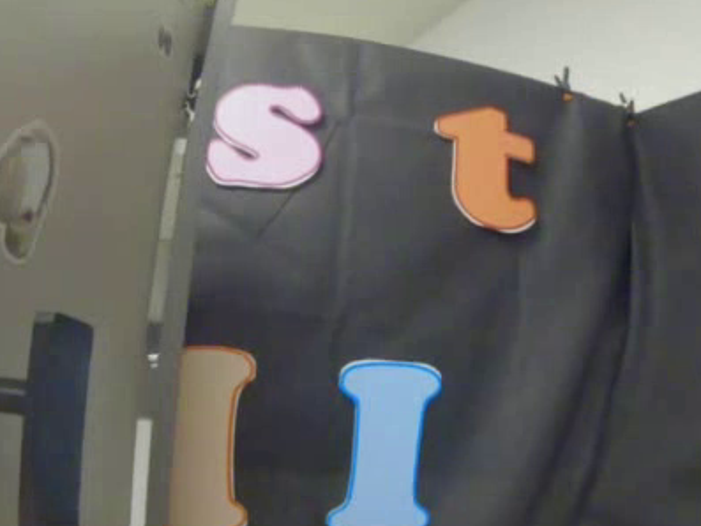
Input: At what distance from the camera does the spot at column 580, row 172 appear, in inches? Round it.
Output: Around 42 in.
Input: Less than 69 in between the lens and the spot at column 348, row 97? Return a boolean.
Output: True
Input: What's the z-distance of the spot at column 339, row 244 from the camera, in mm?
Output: Around 922 mm.
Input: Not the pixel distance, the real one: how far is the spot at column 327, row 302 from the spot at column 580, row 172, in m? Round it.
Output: Around 0.61 m.
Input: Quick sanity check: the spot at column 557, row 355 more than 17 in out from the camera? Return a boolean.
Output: True
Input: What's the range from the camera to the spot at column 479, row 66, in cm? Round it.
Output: Around 114 cm.
